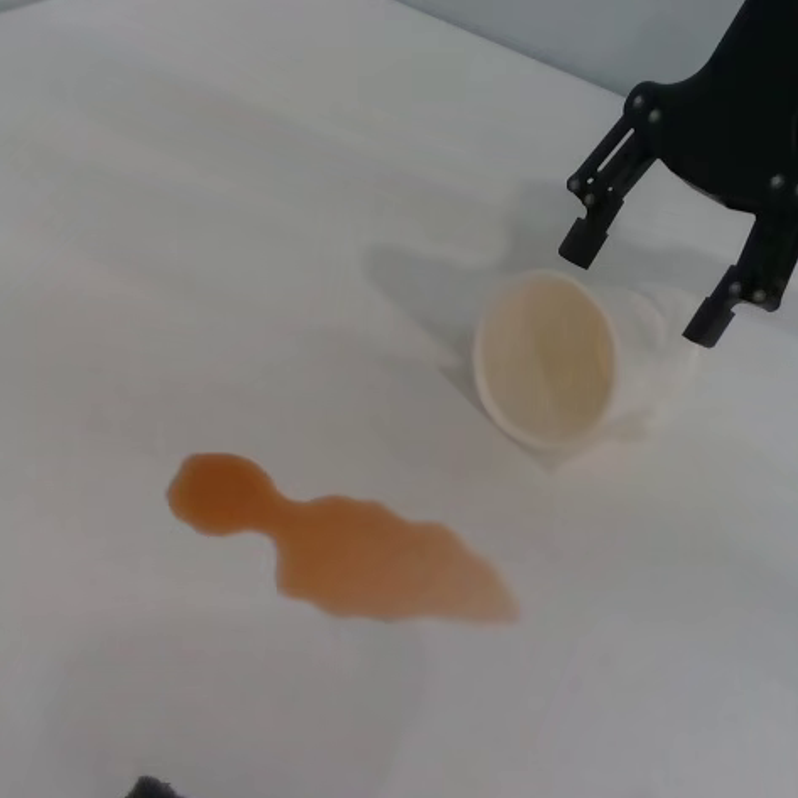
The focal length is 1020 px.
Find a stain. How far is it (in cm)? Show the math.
Location: (353, 557)
Edges: (168, 495), (516, 613)
Apparent size = sqrt((516 - 168)^2 + (613 - 495)^2) = 367 px
Physical size ≈ 12.3 cm
Distance = focal length * physical size / apparent size = 1020 * 12.3 / 367 = 34.2 cm
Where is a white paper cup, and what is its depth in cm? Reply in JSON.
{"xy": [577, 360], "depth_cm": 44.5}
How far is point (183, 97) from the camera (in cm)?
58.3
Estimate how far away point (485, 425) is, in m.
0.428
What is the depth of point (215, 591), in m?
0.318
